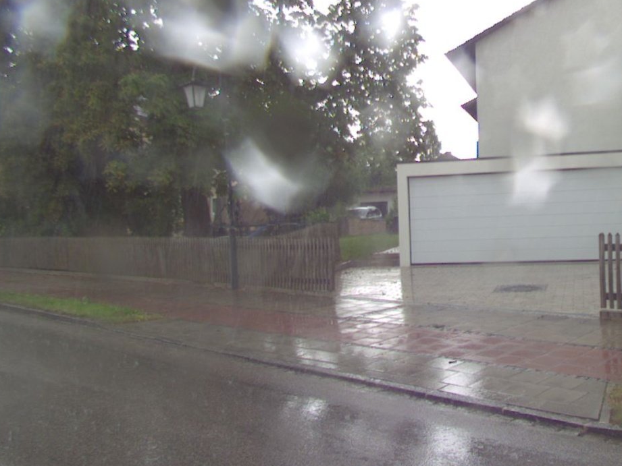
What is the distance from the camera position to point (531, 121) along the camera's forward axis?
21.5 meters

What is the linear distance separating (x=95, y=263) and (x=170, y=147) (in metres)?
3.77

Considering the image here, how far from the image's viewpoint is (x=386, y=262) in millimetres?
17749

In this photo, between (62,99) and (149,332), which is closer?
(149,332)

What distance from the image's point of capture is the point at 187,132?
1822cm

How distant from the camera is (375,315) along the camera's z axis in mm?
10248

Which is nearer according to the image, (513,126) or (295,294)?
(295,294)

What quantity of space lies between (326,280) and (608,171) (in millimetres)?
7681

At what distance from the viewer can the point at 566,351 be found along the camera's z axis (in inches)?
616

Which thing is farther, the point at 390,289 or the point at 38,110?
the point at 38,110

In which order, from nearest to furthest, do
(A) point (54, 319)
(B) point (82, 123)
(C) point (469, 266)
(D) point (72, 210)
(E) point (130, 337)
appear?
(E) point (130, 337)
(A) point (54, 319)
(C) point (469, 266)
(B) point (82, 123)
(D) point (72, 210)

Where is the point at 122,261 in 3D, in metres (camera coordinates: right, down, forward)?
(-4.80, 0.74, 18.73)

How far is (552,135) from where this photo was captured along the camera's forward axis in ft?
69.8

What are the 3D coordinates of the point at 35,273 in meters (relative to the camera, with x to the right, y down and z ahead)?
(-8.47, 1.24, 23.04)

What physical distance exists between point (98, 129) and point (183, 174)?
93.7 inches

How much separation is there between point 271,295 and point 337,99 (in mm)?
7549

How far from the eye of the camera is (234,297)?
14.4m

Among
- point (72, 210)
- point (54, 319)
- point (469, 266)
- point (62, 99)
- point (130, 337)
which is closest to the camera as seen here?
point (130, 337)

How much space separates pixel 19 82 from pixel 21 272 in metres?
5.99

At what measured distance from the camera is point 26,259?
23.8 metres

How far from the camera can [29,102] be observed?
75.0ft

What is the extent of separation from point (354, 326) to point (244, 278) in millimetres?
5682

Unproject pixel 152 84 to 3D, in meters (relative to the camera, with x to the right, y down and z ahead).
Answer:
(-3.61, -3.40, 16.73)
